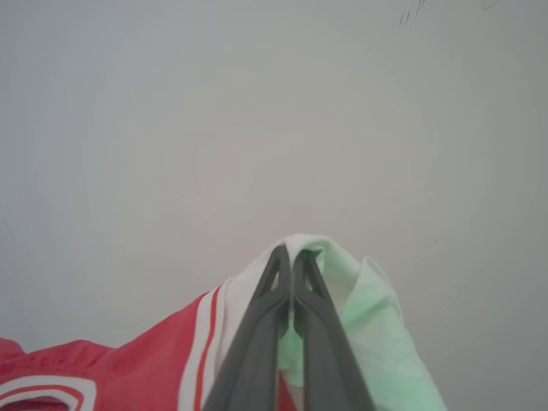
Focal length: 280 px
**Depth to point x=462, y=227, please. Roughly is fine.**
33 centimeters

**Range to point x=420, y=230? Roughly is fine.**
34 centimeters

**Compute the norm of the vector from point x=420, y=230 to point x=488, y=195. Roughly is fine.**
9 centimeters

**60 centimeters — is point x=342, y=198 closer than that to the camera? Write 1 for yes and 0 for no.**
1

